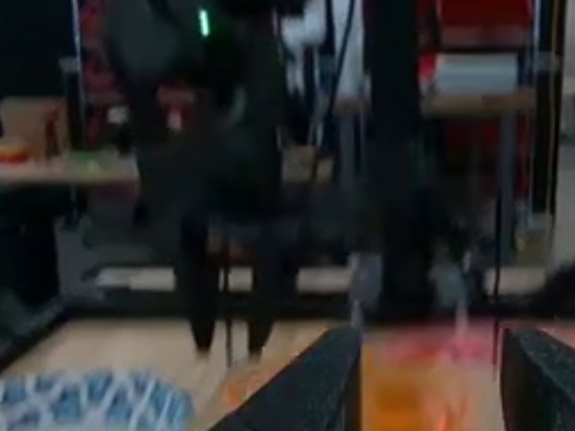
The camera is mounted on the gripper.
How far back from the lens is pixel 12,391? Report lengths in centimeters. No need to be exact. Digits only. 55
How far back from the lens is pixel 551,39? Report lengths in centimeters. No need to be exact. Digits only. 406
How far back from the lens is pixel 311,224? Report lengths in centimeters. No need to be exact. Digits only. 46
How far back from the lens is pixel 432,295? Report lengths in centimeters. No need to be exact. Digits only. 77
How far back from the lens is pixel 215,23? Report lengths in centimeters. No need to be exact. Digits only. 42
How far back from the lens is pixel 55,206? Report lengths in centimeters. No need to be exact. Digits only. 346
